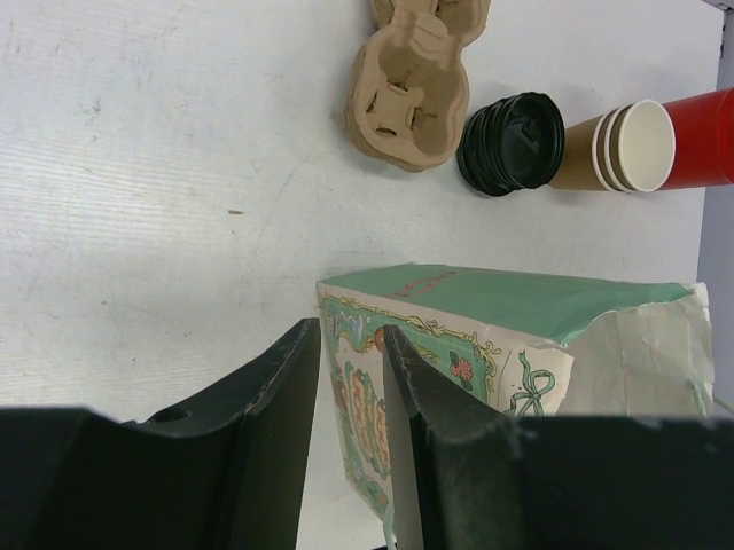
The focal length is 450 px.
Along the camera's viewing axis, the red cup at (700,138) is 474 mm out.
Seen from the camera, the spot at (555,134) lies at a depth of 455 mm.
Between the spot at (686,180) and the spot at (647,67), the distance is 198 mm.
Of the spot at (67,83) and the spot at (568,119), the camera is closer to the spot at (67,83).
Out of the spot at (549,124) and the spot at (618,353), the one further from the camera is the spot at (549,124).
The scene depth at the spot at (686,180) is 510 mm.
Seen from the camera, the spot at (647,67) lies at a depth of 603 mm.
From the spot at (618,353) to the red cup at (700,138) it is 330 mm.
